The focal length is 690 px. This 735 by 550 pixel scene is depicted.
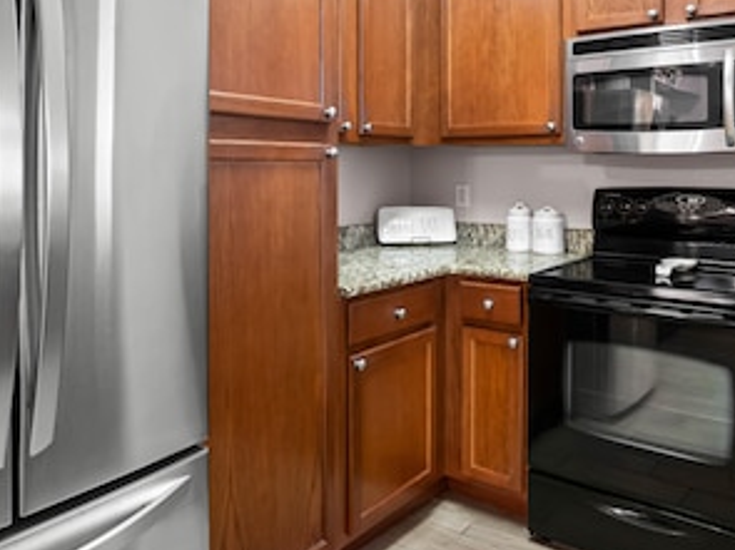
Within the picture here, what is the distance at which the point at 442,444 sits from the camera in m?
2.76

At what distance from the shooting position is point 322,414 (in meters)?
2.17

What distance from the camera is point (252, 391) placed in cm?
193

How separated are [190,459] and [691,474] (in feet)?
4.96

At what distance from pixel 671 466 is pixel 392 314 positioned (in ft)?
3.31

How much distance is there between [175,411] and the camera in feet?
5.08

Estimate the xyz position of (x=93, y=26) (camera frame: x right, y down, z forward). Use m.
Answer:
(-0.51, -0.48, 1.29)

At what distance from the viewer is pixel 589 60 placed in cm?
256

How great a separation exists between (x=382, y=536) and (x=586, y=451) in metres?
0.82

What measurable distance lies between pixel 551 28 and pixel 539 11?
0.31ft

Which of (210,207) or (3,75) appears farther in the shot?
(210,207)

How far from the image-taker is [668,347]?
7.13 feet

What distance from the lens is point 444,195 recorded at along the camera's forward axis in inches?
135

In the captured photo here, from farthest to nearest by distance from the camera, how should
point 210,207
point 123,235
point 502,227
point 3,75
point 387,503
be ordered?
point 502,227, point 387,503, point 210,207, point 123,235, point 3,75

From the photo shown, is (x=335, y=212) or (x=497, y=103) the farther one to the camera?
(x=497, y=103)

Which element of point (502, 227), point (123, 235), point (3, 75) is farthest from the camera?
point (502, 227)

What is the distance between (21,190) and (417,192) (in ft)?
8.07

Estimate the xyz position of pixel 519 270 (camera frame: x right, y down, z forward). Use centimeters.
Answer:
(58, -3, 256)

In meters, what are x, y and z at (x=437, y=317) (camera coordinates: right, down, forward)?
(0.28, 0.15, 2.65)

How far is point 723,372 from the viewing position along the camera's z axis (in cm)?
207

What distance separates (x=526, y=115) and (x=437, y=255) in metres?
0.70

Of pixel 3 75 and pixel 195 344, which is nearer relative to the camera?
pixel 3 75

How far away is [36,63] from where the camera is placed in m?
1.19
